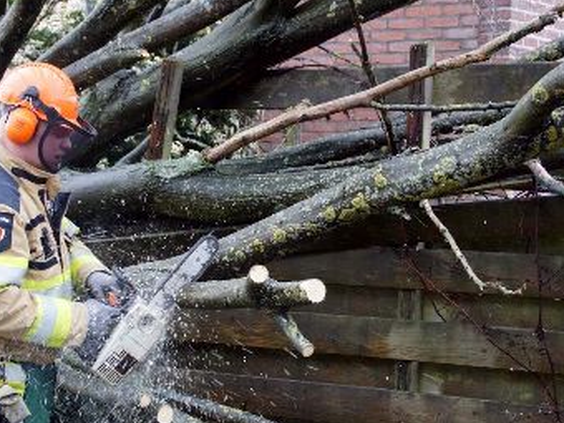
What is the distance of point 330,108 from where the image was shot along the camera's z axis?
4.15 metres

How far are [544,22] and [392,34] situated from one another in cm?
451

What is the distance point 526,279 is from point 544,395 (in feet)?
1.67

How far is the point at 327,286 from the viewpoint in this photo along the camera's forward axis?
4964 millimetres

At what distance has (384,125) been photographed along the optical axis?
468 cm

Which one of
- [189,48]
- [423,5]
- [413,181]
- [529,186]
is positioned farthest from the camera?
[423,5]

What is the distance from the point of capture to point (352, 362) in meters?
4.89

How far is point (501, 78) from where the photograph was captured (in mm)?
4655

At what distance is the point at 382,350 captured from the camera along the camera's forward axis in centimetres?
476

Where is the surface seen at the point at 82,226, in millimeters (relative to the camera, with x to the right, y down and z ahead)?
(-1028, 77, 5275)

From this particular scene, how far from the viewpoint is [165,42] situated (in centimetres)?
499

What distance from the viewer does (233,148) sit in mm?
4562

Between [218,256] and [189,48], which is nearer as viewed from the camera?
[218,256]

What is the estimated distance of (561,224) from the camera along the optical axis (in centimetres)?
445

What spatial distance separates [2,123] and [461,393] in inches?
94.1

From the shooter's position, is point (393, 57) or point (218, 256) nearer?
point (218, 256)

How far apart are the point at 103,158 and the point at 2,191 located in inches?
109

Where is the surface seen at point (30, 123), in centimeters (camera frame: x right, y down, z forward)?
(-86, -30, 351)

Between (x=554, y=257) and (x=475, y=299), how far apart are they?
41 cm

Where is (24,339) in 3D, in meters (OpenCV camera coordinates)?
(-0.87, 0.43, 3.43)

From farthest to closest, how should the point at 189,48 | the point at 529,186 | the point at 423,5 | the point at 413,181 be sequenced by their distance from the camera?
the point at 423,5
the point at 189,48
the point at 529,186
the point at 413,181

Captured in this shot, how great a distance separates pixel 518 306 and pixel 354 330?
2.53 feet
